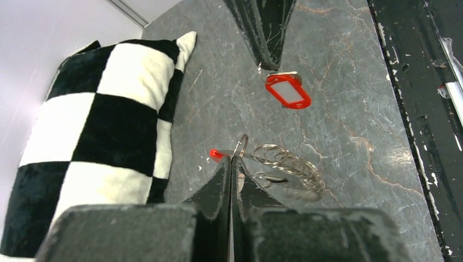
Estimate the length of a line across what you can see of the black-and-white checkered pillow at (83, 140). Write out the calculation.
Actual size ≈ 28.8 cm
Endpoints: (33, 130), (171, 158)
Size in pixels = √((171 − 33)² + (158 − 130)²) = 141 px
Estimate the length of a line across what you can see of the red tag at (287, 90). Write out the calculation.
Actual size ≈ 2.2 cm
Endpoints: (275, 97), (301, 84)
Size in pixels = √((301 − 275)² + (97 − 84)²) = 29 px
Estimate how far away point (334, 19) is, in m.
0.419
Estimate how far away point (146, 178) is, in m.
0.473
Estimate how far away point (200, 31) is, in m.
0.659
